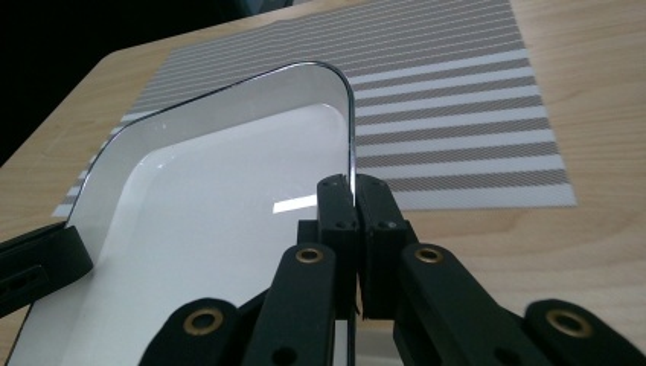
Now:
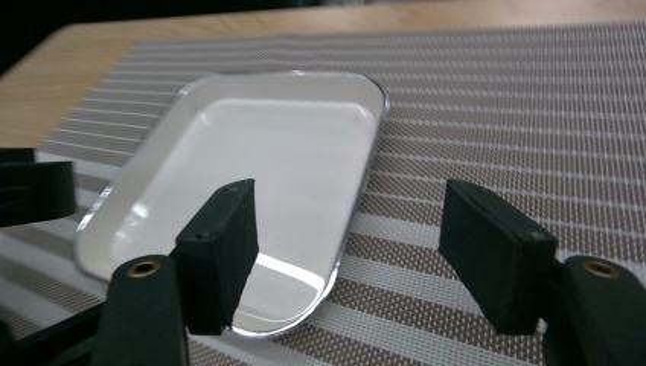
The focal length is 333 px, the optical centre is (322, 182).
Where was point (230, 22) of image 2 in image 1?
[238, 23]
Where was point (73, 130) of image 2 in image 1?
[149, 98]
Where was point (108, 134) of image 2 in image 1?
[176, 93]
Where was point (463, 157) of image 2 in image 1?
[387, 46]
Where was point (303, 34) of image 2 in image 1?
[289, 18]
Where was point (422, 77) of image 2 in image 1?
[362, 21]
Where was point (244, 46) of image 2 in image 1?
[252, 32]
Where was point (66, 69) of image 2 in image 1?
[123, 74]
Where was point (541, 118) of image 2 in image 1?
[422, 22]
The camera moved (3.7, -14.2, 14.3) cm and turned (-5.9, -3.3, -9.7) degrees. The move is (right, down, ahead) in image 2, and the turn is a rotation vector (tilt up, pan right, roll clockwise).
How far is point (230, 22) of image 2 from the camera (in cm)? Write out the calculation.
In image 1: (238, 23)
Lens distortion: small
With the camera's turn undone = (238, 23) rotated by (5.9, 3.3, 9.7) degrees = (286, -30)
Disparity in x = 286 − 230 = 56 px
Pixels from centre = 286 − 322 = -36 px
Depth = (focal length × move right − pixels from centre × move ahead) ÷ disparity = (333 × 3.7 − (-36) × 14.3) ÷ 56 = (1232.1 − (-514.8)) ÷ 56 = 1746.9 ÷ 56 = 31.2 cm
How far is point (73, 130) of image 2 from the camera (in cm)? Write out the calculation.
In image 1: (149, 98)
Lens distortion: small
With the camera's turn undone = (149, 98) rotated by (5.9, 3.3, 9.7) degrees = (186, 36)
Disparity in x = 186 − 73 = 113 px
Pixels from centre = 186 − 322 = -136 px
Depth = (focal length × move right − pixels from centre × move ahead) ÷ disparity = (333 × 3.7 − (-136) × 14.3) ÷ 113 = (1232.1 − (-1944.8)) ÷ 113 = 3176.9 ÷ 113 = 28.1 cm
